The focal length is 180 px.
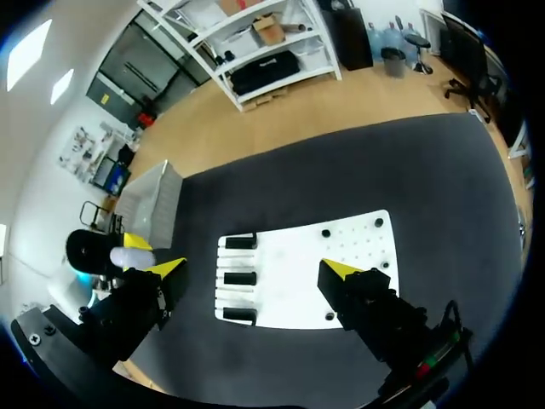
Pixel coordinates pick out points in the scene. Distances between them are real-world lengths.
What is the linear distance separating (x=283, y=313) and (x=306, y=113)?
1542 mm

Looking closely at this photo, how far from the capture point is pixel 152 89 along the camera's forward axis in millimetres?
2924

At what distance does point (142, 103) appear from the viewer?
3.17 m

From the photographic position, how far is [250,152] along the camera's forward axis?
153.1 cm

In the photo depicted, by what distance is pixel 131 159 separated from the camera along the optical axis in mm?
3427

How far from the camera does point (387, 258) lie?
0.19m

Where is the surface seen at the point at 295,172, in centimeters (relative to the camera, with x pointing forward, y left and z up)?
(32.5, -6.5, 4.8)

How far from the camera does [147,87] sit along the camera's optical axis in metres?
2.85

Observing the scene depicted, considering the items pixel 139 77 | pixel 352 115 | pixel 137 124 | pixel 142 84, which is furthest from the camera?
pixel 137 124

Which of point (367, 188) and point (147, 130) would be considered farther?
point (147, 130)

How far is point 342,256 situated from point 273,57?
6.568ft

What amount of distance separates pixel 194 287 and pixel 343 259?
0.950 feet

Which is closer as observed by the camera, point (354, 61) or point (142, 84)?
point (354, 61)

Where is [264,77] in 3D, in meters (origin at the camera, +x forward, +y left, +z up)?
(1.535, -0.041, 1.240)

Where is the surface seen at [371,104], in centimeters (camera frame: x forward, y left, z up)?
(113.3, -92.1, 78.3)

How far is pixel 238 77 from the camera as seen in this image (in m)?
1.59

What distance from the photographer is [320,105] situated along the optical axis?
54.39 inches

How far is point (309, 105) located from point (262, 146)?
1.931 ft

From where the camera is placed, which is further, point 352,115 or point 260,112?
point 260,112

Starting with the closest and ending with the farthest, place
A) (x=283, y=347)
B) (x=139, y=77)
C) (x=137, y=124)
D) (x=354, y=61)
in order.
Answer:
(x=283, y=347) → (x=354, y=61) → (x=139, y=77) → (x=137, y=124)

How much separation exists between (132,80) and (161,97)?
0.89m

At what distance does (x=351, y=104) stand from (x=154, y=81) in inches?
151.15

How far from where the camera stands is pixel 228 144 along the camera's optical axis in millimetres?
1720
